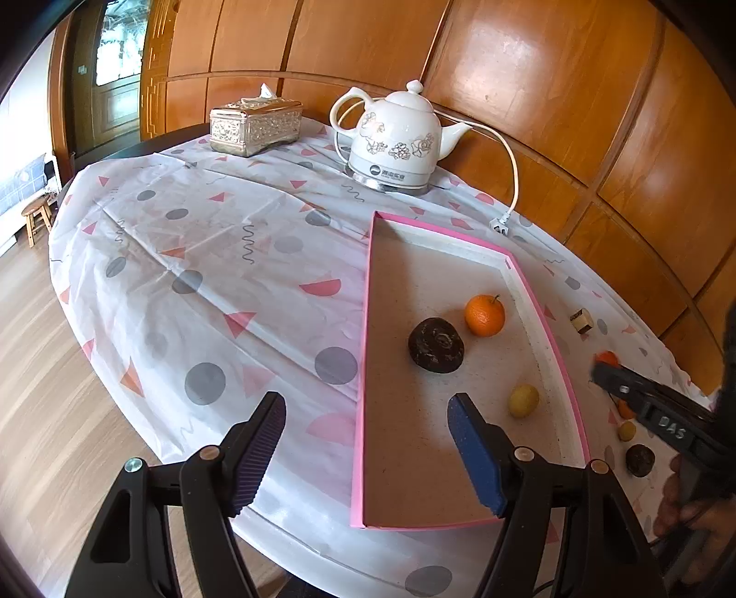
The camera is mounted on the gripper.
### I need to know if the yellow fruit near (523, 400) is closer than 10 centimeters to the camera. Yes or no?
No.

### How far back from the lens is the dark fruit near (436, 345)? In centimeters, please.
About 20.1 centimeters.

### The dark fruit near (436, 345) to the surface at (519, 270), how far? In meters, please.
My estimate is 0.191 meters.

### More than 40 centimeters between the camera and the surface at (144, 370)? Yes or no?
No.

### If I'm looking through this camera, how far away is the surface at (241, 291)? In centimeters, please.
I'd estimate 22.1 centimeters.

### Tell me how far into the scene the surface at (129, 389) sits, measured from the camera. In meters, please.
Roughly 0.157 meters.

